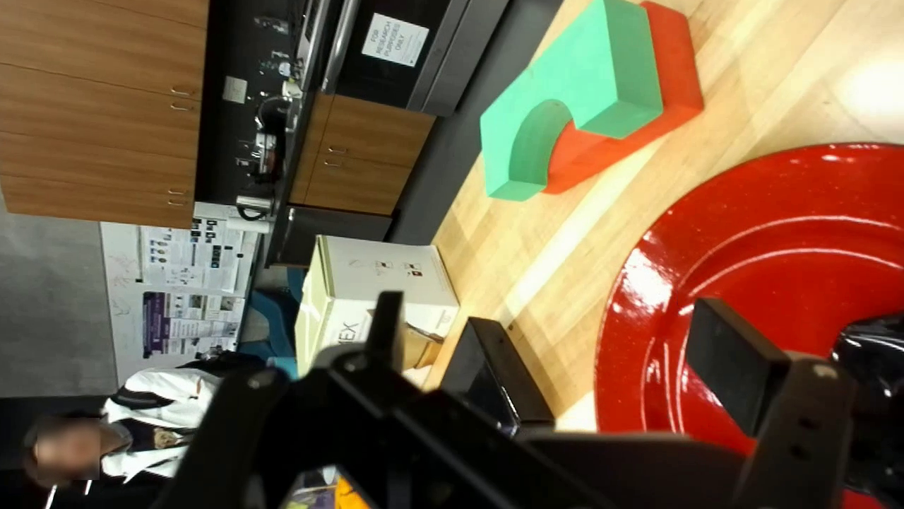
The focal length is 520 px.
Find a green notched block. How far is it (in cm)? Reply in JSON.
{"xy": [586, 78], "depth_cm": 31.5}
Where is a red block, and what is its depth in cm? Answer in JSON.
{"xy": [575, 159], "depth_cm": 38.2}
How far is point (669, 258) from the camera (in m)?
0.314
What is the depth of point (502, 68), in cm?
259.2
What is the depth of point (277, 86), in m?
3.133
